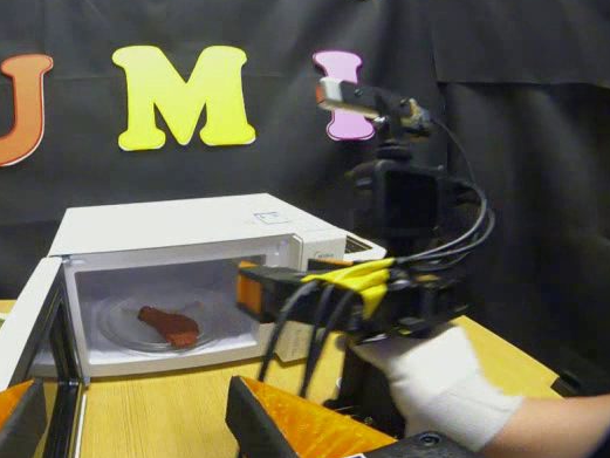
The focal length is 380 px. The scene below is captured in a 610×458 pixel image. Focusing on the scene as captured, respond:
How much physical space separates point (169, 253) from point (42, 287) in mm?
158

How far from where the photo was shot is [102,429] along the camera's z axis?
13.86 inches

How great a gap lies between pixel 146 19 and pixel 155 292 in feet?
2.331

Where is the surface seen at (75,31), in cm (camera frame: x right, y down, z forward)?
(-46.1, -52.4, 61.6)

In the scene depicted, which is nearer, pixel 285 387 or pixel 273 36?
pixel 285 387

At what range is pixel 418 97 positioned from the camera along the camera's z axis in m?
1.080

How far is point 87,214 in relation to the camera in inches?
20.24

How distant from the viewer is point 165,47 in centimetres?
74.8

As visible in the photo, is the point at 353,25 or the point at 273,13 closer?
the point at 273,13

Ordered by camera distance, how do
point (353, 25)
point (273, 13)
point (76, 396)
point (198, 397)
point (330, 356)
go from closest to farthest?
point (76, 396)
point (198, 397)
point (330, 356)
point (273, 13)
point (353, 25)

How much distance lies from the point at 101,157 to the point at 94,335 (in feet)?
1.522

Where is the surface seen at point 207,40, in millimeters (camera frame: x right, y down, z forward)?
(-195, -528, 799)

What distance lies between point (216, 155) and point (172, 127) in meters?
0.130

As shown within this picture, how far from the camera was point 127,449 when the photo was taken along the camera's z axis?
33.4cm

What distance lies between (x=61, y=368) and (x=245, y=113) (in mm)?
765

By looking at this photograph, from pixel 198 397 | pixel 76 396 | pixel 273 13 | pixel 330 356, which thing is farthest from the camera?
pixel 273 13

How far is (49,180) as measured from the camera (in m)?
0.652

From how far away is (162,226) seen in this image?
476mm

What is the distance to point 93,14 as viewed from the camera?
2.060 ft

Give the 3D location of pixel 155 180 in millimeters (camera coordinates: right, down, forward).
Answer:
(-337, -127, 796)

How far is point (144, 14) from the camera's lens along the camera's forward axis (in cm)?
69.5

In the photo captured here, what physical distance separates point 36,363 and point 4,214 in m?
0.587

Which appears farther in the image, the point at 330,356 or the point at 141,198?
the point at 141,198
